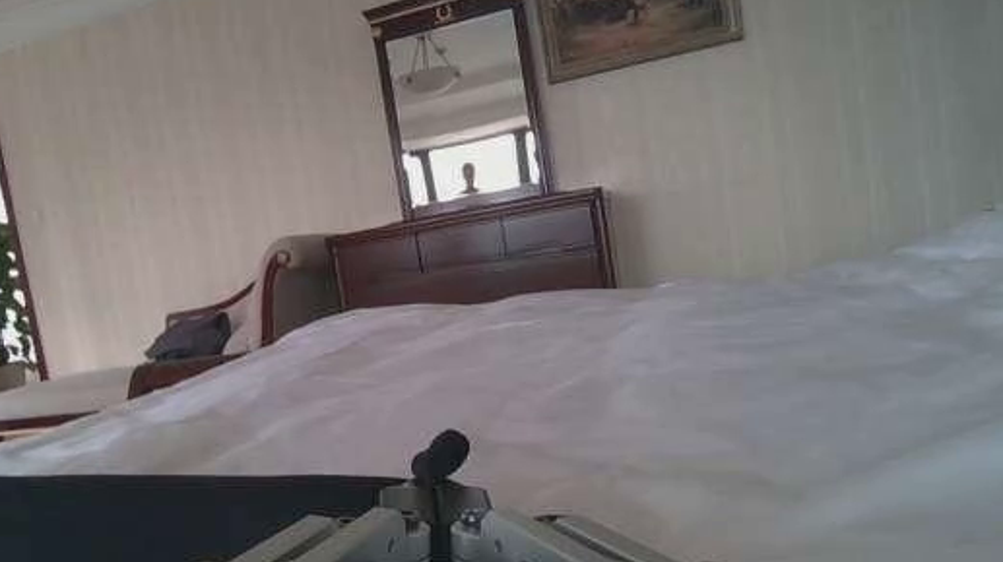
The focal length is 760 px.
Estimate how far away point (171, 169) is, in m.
4.056
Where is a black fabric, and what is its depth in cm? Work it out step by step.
Position in the image: (196, 338)
Edges: (150, 348), (230, 330)
Span in the image = √((230 − 150)² + (348 − 330)²) = 82 px
Real span ≈ 38.4 cm
Depth = focal length × real span ÷ span in the image = 760 × 38.4 ÷ 82 = 355.9 cm
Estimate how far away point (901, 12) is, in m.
2.928
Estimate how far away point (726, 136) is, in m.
3.186
